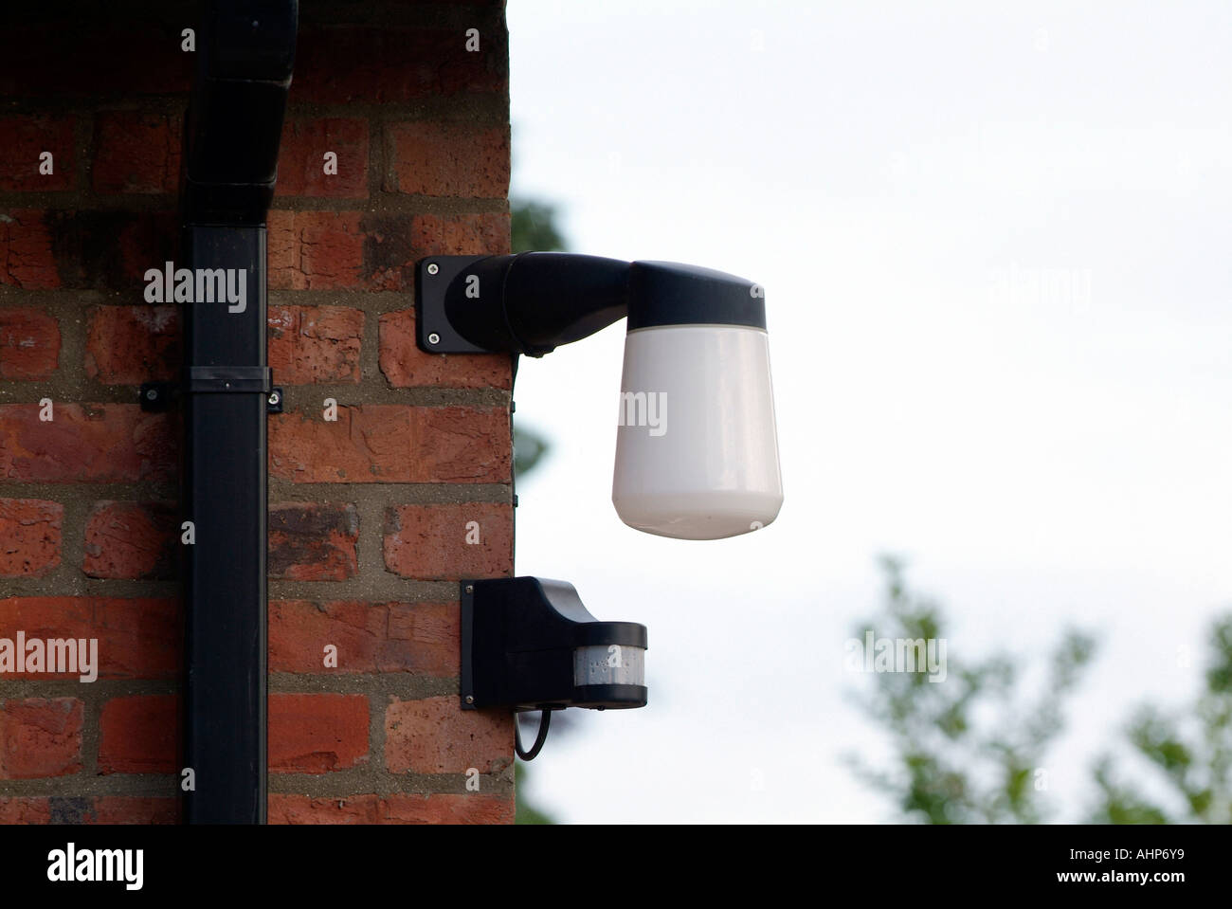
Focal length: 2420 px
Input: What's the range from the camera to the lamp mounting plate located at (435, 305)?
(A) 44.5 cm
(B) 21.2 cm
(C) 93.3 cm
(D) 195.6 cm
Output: D
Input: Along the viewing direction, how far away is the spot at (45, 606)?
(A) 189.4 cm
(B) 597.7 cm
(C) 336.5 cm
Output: A
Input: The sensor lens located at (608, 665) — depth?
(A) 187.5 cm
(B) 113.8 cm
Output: A
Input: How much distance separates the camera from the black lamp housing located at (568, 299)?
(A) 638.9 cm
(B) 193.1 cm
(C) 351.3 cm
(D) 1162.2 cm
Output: B
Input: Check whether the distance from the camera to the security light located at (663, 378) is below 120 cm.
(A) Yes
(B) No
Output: B
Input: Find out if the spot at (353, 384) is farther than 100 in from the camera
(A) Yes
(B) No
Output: B
